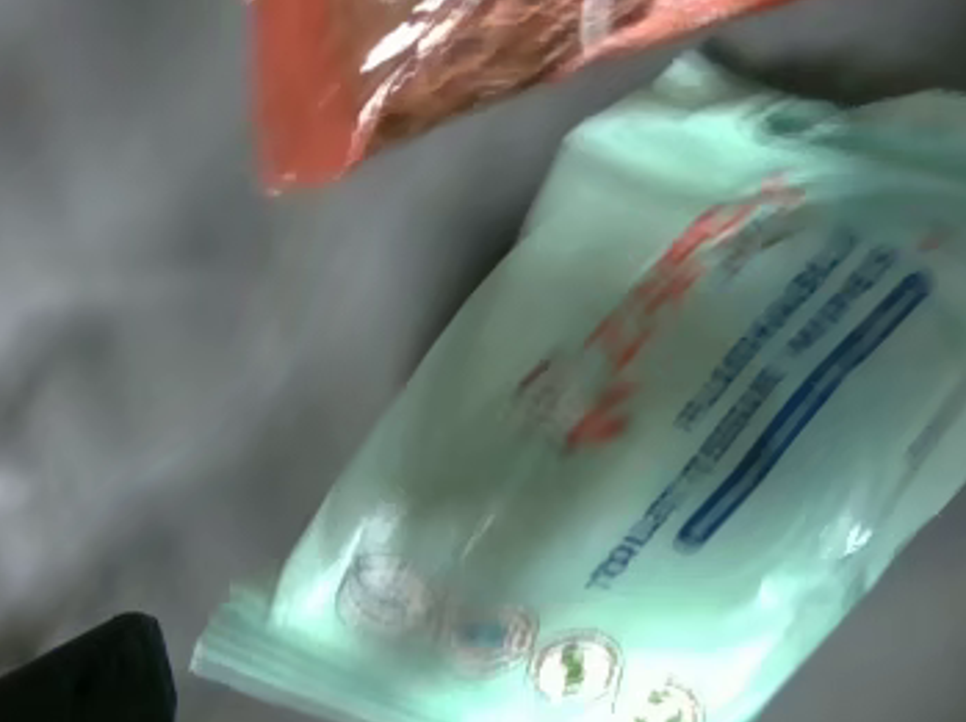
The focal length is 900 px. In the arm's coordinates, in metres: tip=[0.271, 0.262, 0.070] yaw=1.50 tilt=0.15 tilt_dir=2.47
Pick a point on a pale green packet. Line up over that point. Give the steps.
Pale green packet: at (809, 283)
Where the gripper would land: (557, 456)
Gap right in the picture ≈ 0.032 m
Gap up in the picture ≈ 0.033 m
Picture right, in the arm's axes = (cos(yaw), sin(yaw)) = (cos(1.50), sin(1.50)) = (0.071, 0.997)
Picture up, in the arm's axes = (-sin(yaw), cos(yaw)) = (-0.997, 0.071)
Move = gap right * picture right + gap up * picture up = 0.032 * (0.071, 0.997) + 0.033 * (-0.997, 0.071) = (-0.031, 0.034) m
Target = tip + move = (0.271, 0.262) + (-0.031, 0.034) = (0.240, 0.296) m
Distance to move = sqrt((-0.031)^2 + 0.034^2) = 0.046 m
Lined up before moving (within 0.02 m)? 0.046 >= 0.02, so no
